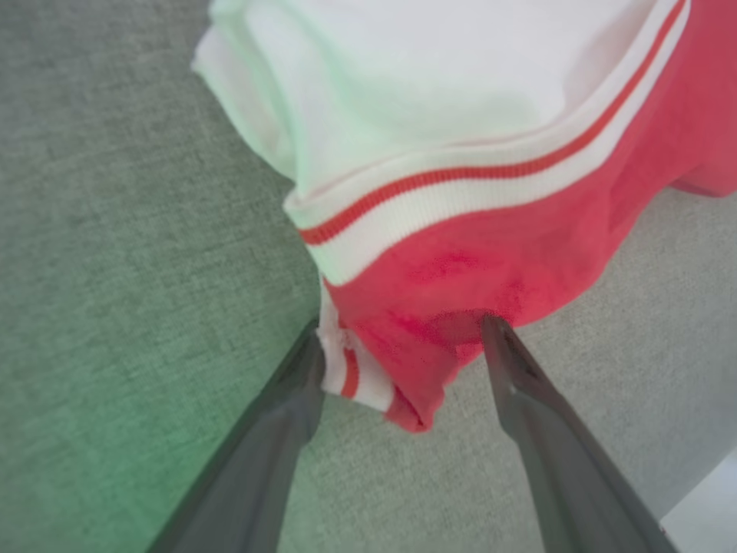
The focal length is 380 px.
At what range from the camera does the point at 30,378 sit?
92 mm

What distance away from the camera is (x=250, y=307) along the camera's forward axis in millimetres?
101

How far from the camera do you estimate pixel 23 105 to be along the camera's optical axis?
8.7 centimetres

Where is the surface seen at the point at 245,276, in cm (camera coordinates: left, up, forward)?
(3.1, 0.0, 10.0)

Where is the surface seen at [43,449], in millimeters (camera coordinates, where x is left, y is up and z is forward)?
(76, -41, 94)

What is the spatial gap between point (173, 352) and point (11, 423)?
0.124ft

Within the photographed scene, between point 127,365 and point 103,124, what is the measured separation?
5.7 centimetres

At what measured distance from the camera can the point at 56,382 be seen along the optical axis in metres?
0.094

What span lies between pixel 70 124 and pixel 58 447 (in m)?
0.075

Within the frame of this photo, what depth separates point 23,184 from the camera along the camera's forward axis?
8.8 centimetres

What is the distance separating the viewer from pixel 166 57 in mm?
91

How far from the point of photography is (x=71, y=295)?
92mm

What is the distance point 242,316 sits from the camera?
101mm

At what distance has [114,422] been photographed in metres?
0.097

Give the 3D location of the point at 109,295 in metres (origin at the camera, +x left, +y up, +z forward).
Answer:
(0.060, -0.004, 0.094)

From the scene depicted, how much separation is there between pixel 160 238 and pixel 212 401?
4.3cm

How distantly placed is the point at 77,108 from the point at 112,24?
0.021m
